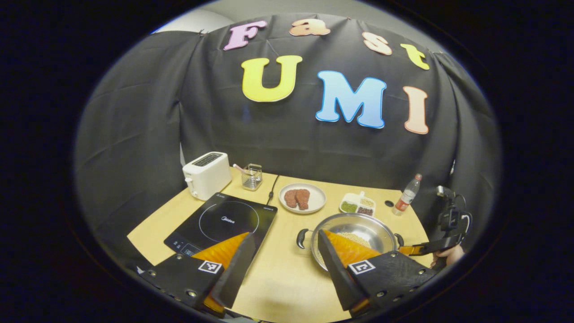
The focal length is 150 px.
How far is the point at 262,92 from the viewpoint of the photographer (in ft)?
2.26

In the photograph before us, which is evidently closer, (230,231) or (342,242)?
(342,242)

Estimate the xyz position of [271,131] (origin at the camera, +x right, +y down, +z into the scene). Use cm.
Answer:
(-8.8, -21.5, 78.5)

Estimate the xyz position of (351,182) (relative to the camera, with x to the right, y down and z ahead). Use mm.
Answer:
(401, 126, 813)

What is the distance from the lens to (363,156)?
2.383 feet

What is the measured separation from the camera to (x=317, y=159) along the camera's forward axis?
31.48 inches

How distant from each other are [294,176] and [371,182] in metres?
0.50

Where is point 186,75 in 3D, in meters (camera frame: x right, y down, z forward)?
(-0.781, -0.795, 0.691)

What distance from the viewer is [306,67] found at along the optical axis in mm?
584

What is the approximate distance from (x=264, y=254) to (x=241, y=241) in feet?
1.07

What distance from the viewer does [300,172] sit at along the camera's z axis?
2.816 ft

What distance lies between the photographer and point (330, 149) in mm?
757

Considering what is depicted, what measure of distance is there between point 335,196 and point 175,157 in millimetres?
1087

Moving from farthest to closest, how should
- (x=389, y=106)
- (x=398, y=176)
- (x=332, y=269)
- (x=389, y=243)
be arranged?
(x=398, y=176), (x=389, y=106), (x=389, y=243), (x=332, y=269)

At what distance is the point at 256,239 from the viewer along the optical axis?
1.213 ft

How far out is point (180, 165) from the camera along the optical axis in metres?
0.85

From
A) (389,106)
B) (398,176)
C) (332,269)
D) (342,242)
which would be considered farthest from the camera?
(398,176)

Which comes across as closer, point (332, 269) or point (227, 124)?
point (332, 269)

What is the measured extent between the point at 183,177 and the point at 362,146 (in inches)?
48.85

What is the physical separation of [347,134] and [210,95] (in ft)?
2.94

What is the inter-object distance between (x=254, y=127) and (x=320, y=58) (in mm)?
587

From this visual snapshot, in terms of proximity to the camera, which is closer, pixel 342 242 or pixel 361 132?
pixel 342 242

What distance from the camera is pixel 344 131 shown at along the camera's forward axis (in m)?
0.70
